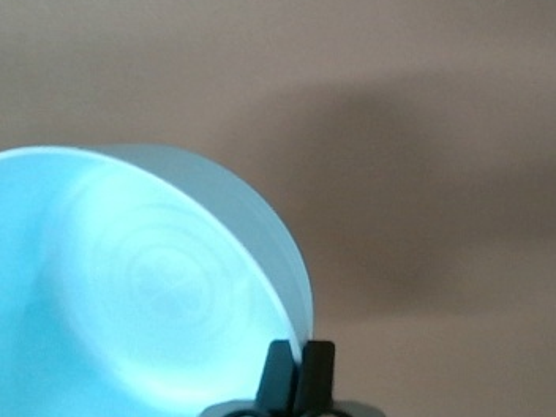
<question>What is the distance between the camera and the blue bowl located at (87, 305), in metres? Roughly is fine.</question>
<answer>roughly 0.21 m</answer>
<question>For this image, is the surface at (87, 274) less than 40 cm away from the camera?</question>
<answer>yes</answer>
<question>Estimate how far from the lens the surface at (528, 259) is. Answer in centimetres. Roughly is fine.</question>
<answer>roughly 28 cm</answer>
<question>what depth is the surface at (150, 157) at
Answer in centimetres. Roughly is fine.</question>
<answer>roughly 16 cm</answer>
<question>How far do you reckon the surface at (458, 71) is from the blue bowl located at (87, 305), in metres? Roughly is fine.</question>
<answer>roughly 0.17 m</answer>
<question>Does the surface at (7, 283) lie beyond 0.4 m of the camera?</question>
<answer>no</answer>
